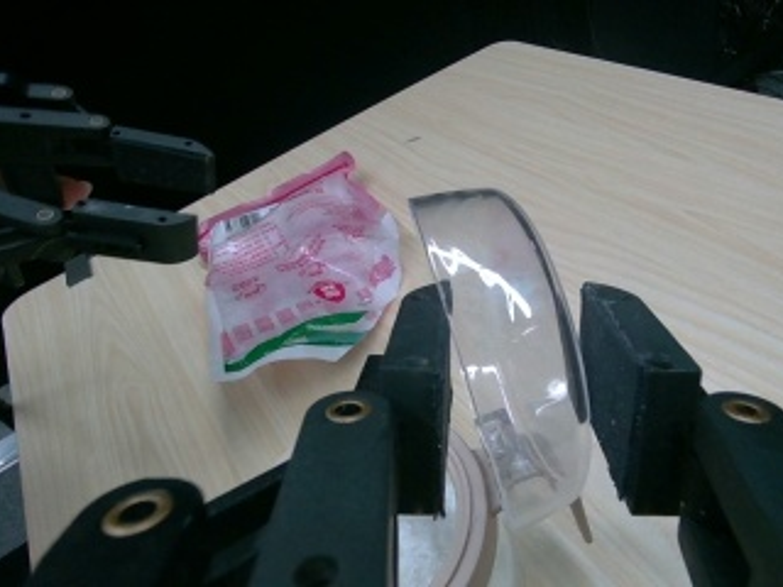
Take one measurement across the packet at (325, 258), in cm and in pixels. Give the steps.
Actual size ≈ 13.4 cm
Endpoints: (205, 281), (398, 245)
Size in the image = sqrt((398 - 205)^2 + (281 - 245)^2) = 196 px
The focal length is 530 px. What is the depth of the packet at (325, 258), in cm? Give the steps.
Distance = focal length * actual size / size in the image = 530 * 13.4 / 196 = 36.2 cm
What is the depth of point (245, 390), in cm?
33.1
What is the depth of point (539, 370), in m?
0.10
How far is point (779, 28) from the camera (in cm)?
158.8
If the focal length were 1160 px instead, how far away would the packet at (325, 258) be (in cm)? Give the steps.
Distance = focal length * actual size / size in the image = 1160 * 13.4 / 196 = 79.3 cm
